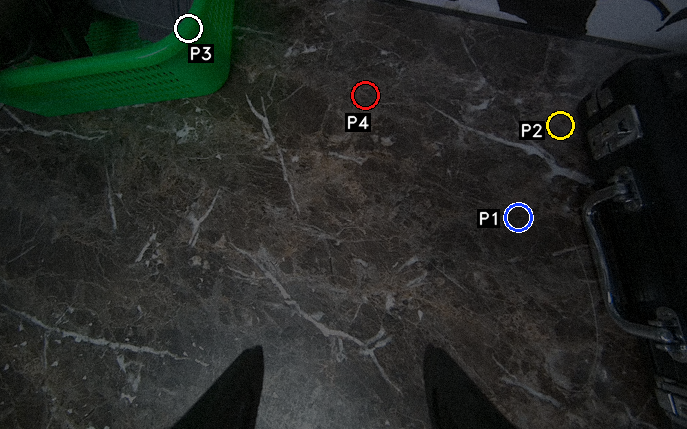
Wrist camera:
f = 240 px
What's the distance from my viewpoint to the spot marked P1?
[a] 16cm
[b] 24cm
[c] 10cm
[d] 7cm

[b]

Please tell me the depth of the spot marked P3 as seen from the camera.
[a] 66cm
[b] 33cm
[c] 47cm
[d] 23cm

[d]

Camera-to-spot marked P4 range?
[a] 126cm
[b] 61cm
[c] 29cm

[c]

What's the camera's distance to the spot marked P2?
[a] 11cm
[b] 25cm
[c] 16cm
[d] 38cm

[b]

